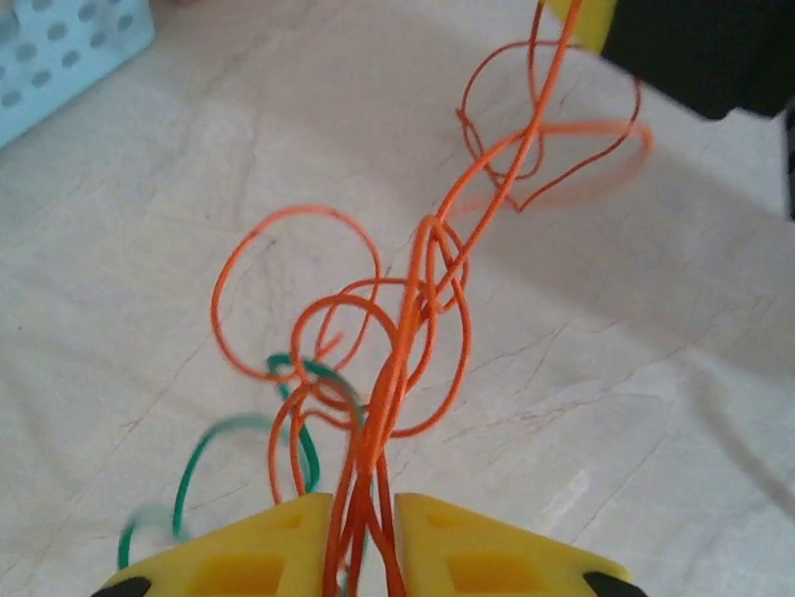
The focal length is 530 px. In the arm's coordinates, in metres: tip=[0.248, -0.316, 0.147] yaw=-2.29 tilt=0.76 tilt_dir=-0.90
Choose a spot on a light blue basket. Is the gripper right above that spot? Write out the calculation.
Light blue basket: pixel (28, 60)
Going straight down, the gripper lands at: (311, 497)
Offset right in the picture ≈ -0.117 m
Offset up in the picture ≈ 0.162 m
Picture right, in the arm's axes = (cos(yaw), sin(yaw)) = (cos(-2.29), sin(-2.29)) = (-0.659, -0.752)
Picture up, in the arm's axes = (-sin(yaw), cos(yaw)) = (0.752, -0.659)
Move = offset right · picture right + offset up · picture up = -0.117 · (-0.659, -0.752) + 0.162 · (0.752, -0.659) = (0.199, -0.019) m
Goal = tip + move = (0.248, -0.316) + (0.199, -0.019) = (0.447, -0.335) m
Length of the move = √(0.199² + (-0.019)²) = 0.200 m
Lined up (within 0.02 m)? 0.200 ≥ 0.02, so no
